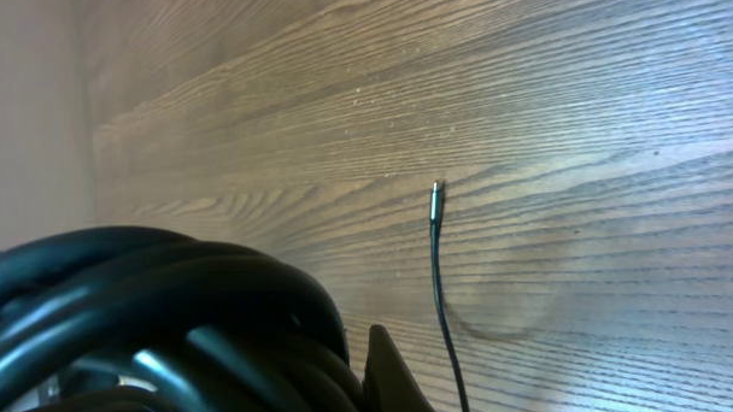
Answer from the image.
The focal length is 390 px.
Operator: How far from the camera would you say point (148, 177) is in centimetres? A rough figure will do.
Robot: approx. 62 cm
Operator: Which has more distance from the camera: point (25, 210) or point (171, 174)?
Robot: point (25, 210)
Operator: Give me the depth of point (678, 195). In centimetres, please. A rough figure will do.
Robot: approx. 21 cm
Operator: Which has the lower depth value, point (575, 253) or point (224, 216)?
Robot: point (575, 253)
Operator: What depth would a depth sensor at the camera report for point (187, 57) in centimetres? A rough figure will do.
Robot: approx. 52 cm
